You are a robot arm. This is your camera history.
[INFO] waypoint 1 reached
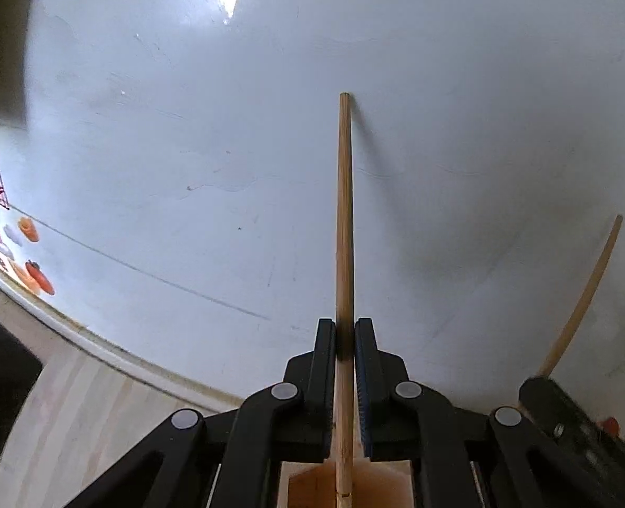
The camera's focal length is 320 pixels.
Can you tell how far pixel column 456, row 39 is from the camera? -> I'd estimate 9.2 cm.
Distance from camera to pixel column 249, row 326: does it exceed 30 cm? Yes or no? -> No
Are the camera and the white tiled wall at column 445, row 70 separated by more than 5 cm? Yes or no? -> Yes
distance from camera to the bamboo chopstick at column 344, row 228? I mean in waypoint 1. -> Estimated at 12.5 cm.
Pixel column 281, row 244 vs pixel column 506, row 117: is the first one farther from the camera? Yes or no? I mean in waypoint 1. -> Yes
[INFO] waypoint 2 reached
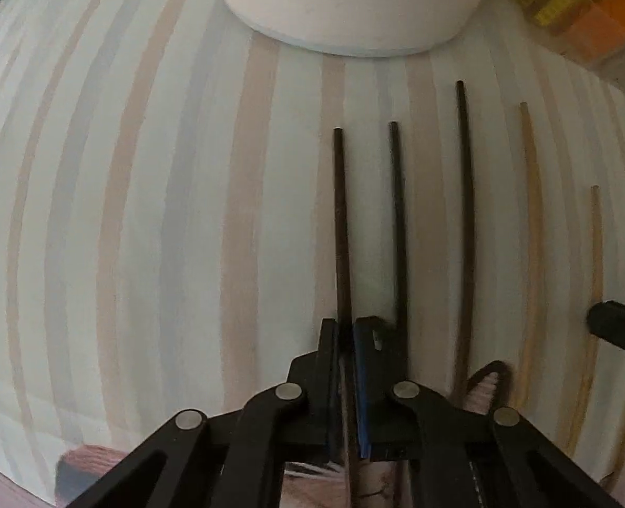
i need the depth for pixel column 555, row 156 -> Roughly 13.3 cm.
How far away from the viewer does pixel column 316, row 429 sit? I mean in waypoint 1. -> Depth: 7.1 cm.
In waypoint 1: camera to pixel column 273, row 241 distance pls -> Around 17.8 cm.
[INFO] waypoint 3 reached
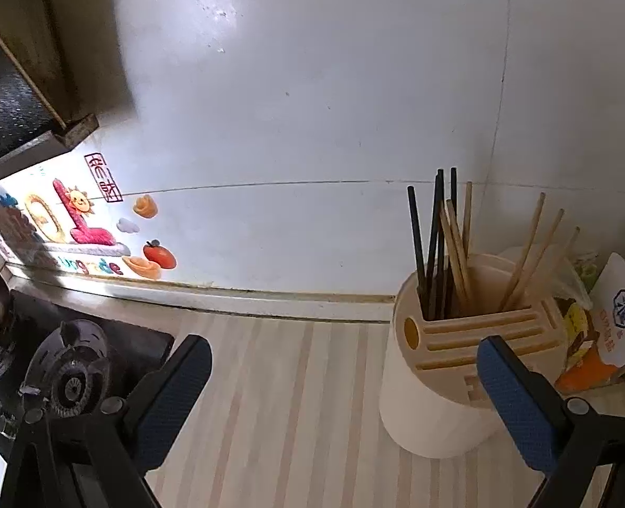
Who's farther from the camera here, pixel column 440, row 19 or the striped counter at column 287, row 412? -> Farther: the striped counter at column 287, row 412
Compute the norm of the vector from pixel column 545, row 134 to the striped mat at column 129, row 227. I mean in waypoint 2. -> About 21.4 cm apart.
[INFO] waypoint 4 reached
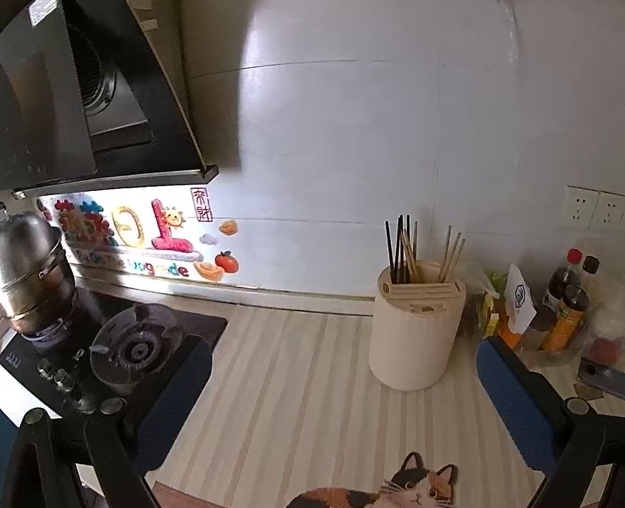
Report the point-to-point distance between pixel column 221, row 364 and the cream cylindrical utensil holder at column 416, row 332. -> About 38.1 cm apart.
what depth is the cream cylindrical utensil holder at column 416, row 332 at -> Maybe 42.2 cm.
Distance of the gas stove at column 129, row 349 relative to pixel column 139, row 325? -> Around 6.4 cm, point to point.
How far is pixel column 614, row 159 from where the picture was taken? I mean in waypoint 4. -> Approximately 36.6 cm.
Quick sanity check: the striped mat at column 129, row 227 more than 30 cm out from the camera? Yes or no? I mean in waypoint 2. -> No
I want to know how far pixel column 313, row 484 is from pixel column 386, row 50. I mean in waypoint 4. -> Around 64.5 cm.
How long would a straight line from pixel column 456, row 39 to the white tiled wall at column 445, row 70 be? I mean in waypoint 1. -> My estimate is 1.4 cm.
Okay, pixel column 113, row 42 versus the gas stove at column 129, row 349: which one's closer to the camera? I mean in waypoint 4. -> Pixel column 113, row 42 sits closer.
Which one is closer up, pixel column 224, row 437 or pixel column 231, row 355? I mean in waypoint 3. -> I'd say pixel column 224, row 437.
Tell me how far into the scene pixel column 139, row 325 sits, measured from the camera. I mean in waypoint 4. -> Roughly 63.3 cm from the viewpoint.
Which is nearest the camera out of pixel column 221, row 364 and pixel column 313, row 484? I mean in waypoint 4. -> Pixel column 313, row 484 is nearer the lens.
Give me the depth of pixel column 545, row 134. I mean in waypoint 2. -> About 13.4 cm from the camera.
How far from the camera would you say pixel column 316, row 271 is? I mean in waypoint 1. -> I'd estimate 18.7 cm.
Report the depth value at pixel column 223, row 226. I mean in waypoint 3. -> Roughly 36.9 cm.
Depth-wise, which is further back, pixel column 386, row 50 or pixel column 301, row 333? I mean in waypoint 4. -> My answer is pixel column 301, row 333.
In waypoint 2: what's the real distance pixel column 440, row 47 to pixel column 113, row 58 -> My estimate is 18.0 cm.
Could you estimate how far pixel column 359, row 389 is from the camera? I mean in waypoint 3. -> Around 37.0 cm.
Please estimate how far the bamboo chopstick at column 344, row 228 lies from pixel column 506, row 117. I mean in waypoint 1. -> That's roughly 8.4 cm.
